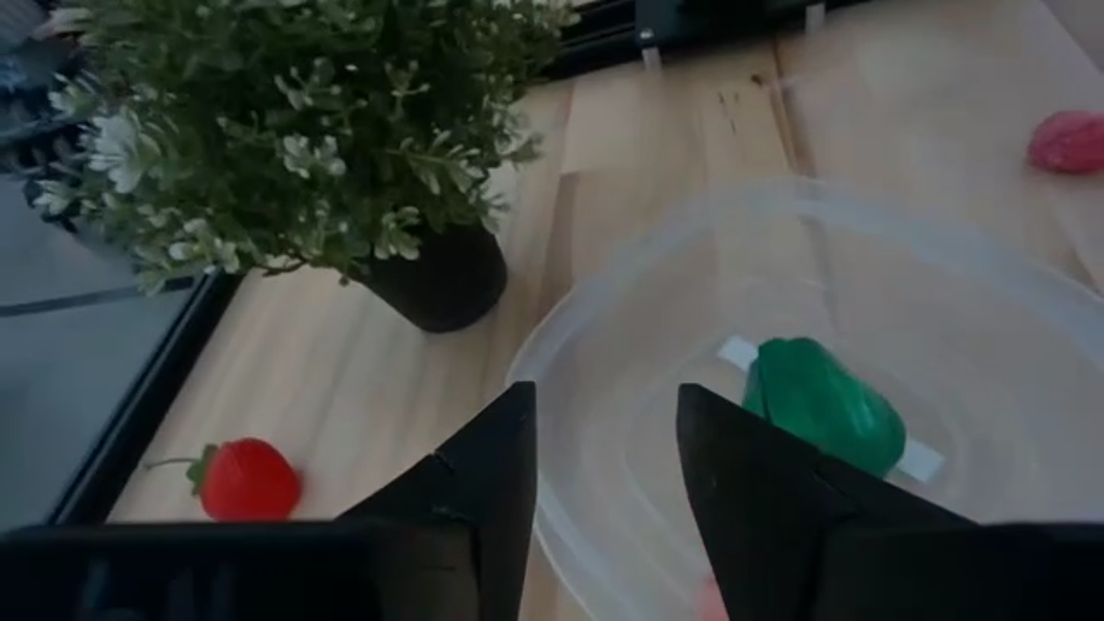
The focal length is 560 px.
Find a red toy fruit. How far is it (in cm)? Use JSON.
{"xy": [1066, 140], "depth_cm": 23.9}
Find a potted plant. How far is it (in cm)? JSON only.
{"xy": [304, 121], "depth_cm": 18.2}
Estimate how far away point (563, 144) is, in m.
0.38
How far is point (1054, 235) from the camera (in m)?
0.23
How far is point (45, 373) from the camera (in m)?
2.06
